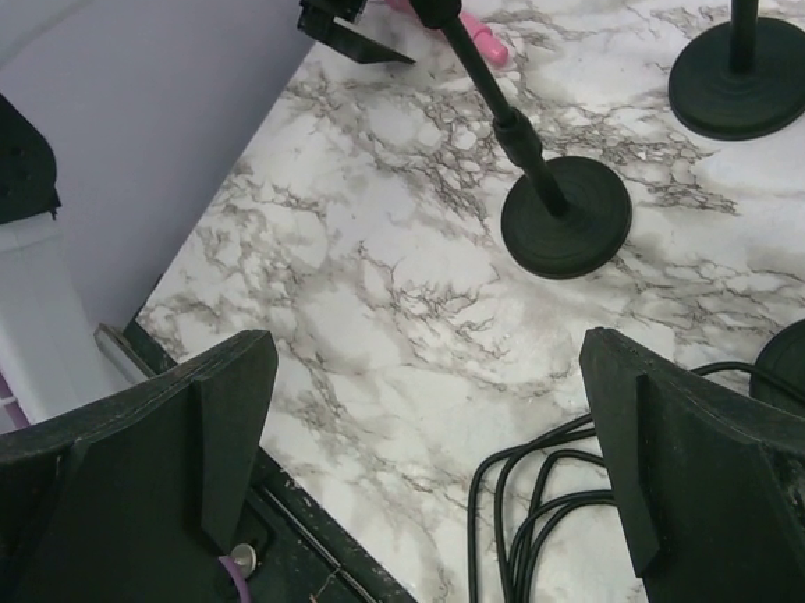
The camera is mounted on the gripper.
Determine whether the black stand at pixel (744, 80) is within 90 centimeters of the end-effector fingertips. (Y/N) Y
